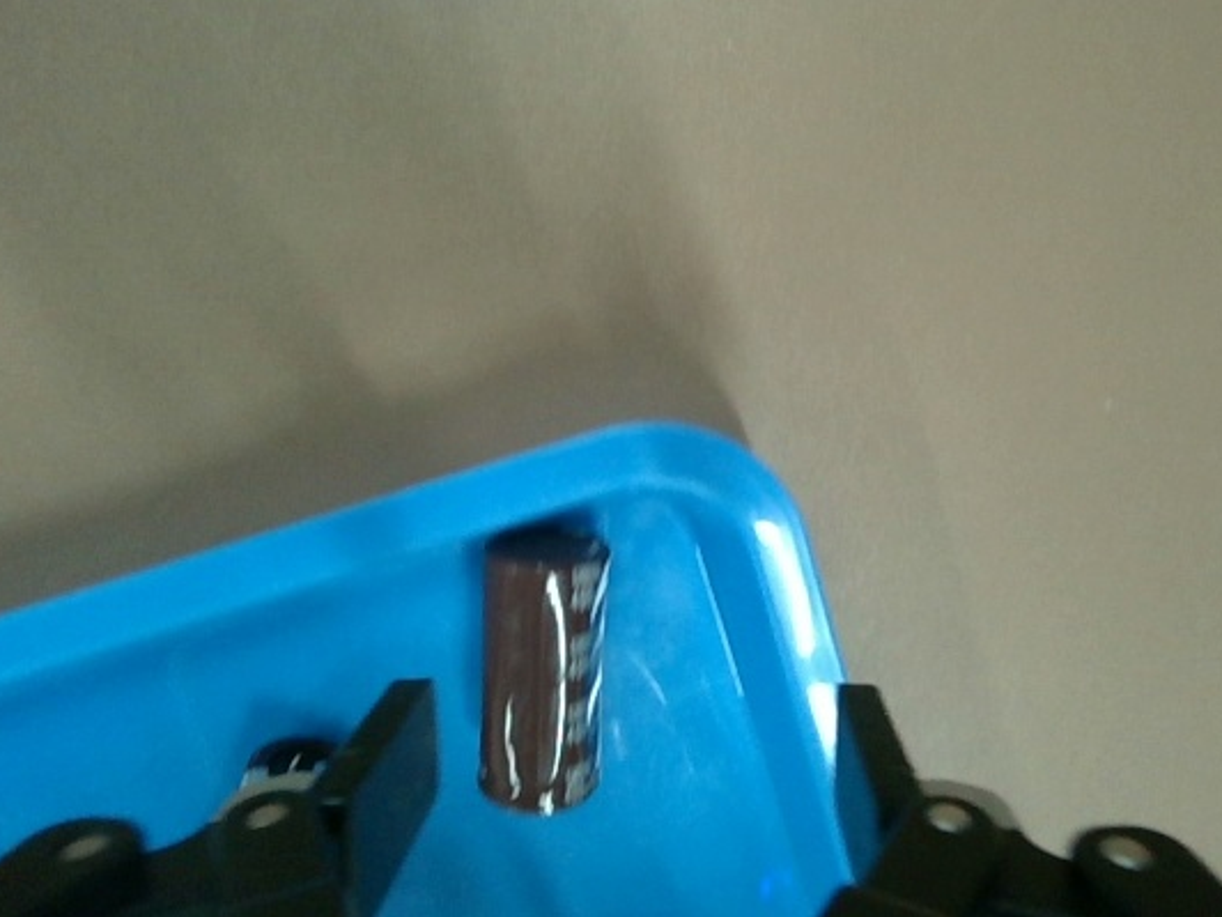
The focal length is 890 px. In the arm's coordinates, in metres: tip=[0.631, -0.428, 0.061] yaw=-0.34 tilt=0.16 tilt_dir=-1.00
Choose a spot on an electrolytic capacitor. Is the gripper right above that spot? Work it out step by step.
Electrolytic capacitor: pixel (545, 667)
Going straight down, the gripper lands at: (617, 609)
Offset right in the picture ≈ -0.017 m
Offset up in the picture ≈ -0.001 m
Picture right, in the arm's axes = (cos(yaw), sin(yaw)) = (cos(-0.34), sin(-0.34)) = (0.943, -0.333)
Picture up, in the arm's axes = (-sin(yaw), cos(yaw)) = (0.333, 0.943)
Move = offset right × picture right + offset up × picture up = -0.017 × (0.943, -0.333) + (-0.001) × (0.333, 0.943) = (-0.016, 0.005) m
New position = tip + move = (0.631, -0.428) + (-0.016, 0.005) = (0.615, -0.423) m
Length of the move = √((-0.016)² + 0.005²) = 0.017 m
Lined up (within 0.02 m)? 0.017 < 0.02, so yes
